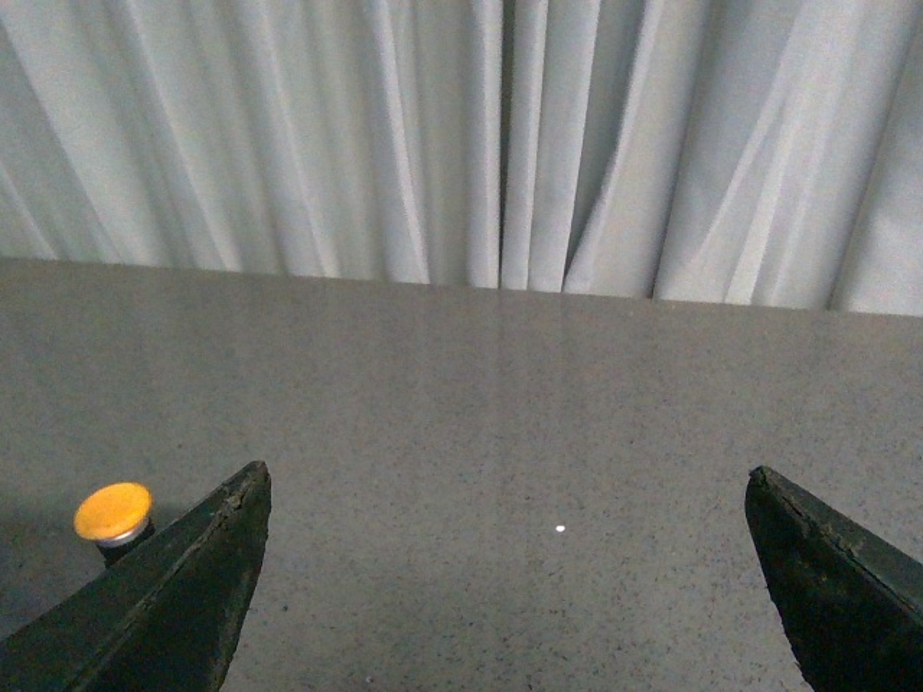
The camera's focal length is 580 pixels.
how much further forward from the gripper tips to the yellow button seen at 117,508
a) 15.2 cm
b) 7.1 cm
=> a
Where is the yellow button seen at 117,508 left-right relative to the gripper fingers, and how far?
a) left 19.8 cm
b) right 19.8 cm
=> a
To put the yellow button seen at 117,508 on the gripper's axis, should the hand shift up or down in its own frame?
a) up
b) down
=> b
